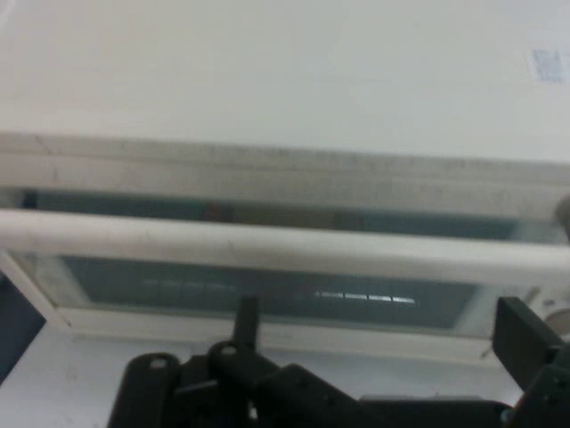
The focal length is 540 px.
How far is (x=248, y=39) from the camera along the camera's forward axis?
1.102 feet

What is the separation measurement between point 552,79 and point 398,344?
271 millimetres

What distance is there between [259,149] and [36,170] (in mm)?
136

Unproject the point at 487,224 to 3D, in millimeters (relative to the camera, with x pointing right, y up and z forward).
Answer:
(120, -6, 322)

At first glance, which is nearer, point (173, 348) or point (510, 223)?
point (510, 223)

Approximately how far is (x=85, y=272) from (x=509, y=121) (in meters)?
0.343

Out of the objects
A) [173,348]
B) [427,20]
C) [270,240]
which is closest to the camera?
[270,240]

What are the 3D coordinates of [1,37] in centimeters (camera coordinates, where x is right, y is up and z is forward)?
(-17.9, 11.1, 34.2)

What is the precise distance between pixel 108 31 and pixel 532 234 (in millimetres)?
290

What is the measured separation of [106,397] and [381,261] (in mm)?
362

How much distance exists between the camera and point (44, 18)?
13.81 inches

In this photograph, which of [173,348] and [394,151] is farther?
[173,348]

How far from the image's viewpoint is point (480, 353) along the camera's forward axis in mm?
491

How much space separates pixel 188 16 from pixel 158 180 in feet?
0.372

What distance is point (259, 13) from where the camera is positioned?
349 mm

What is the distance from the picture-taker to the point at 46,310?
49.8 centimetres

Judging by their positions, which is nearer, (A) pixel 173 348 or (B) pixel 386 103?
(B) pixel 386 103

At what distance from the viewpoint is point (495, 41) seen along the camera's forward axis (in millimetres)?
331

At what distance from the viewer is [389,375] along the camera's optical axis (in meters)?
0.522

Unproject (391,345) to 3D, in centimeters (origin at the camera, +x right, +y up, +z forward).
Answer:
(9.7, -12.1, 49.5)

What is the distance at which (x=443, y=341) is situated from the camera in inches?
18.85

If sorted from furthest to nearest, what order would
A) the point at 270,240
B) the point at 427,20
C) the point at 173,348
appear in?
1. the point at 173,348
2. the point at 427,20
3. the point at 270,240

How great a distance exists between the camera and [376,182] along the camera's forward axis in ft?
0.990
